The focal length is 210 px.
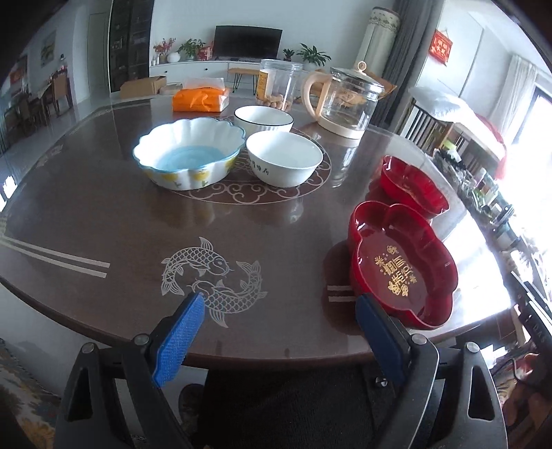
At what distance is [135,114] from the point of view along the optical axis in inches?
17.01

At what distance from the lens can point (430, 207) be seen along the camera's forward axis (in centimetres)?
37.1

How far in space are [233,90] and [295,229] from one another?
8.987 feet

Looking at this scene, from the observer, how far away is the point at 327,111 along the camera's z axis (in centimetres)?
49.1

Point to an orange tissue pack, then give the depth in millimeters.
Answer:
(200,98), 437 millimeters

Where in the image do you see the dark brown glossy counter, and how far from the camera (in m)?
[104,225], 0.215 m

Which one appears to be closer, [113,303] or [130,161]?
[113,303]

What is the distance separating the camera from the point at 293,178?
0.274 meters

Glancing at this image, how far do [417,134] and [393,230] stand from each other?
229.1cm

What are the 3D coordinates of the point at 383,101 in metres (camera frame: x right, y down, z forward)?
(1.267, -1.658, 1.968)

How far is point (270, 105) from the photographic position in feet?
1.606

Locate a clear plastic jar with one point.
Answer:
(279, 88)

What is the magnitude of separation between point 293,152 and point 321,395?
33.5 centimetres

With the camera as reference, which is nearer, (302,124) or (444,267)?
(444,267)

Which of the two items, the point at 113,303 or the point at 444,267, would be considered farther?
the point at 444,267

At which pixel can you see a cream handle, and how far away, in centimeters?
[325, 99], 46.8 centimeters

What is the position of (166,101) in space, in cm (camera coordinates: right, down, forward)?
(-36.4, -44.0, 50.9)

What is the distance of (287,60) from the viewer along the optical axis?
206.6 cm

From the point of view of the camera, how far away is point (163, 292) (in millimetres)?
187

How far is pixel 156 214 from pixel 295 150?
23.1 centimetres

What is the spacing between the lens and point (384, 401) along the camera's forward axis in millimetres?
164
